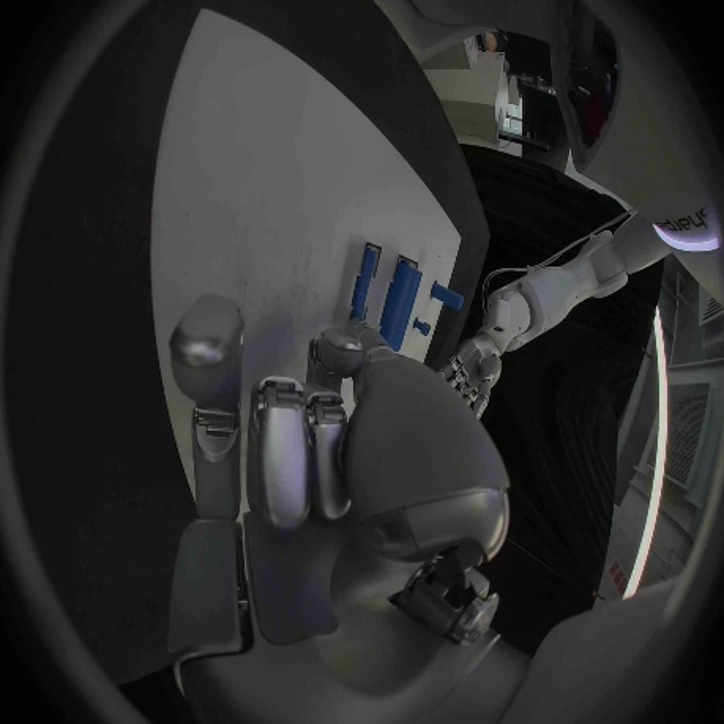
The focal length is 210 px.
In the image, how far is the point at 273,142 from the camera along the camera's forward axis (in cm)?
7.1

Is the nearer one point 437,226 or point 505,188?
point 437,226

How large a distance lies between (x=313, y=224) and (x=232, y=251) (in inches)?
1.85

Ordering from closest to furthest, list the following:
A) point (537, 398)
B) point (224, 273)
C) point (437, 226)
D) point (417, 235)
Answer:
point (224, 273)
point (417, 235)
point (437, 226)
point (537, 398)

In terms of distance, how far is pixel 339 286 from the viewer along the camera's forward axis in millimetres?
143

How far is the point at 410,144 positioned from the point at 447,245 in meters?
0.161

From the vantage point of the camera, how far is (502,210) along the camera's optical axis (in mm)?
1049

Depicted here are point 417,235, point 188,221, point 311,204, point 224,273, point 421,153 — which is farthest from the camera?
point 417,235

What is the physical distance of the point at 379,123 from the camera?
0.111 m

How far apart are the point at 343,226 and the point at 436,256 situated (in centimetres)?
17.7

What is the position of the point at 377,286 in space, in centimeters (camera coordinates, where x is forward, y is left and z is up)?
(17.5, -1.4, 5.1)

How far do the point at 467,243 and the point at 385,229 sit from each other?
12.15 inches

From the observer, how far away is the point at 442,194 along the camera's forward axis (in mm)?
218

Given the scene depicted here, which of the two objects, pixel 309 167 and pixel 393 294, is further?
pixel 393 294

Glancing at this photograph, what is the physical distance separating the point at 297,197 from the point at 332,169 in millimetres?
27

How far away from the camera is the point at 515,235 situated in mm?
1027

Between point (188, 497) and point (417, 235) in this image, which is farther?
point (417, 235)

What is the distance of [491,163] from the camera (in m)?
1.004

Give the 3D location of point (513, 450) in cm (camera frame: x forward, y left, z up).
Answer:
(76.7, -66.4, -30.6)

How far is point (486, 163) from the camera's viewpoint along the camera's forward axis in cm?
102.2

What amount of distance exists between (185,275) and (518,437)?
107.2cm

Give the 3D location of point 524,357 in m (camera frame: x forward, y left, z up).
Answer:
(0.803, -0.734, 0.017)

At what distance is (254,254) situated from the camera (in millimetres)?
87
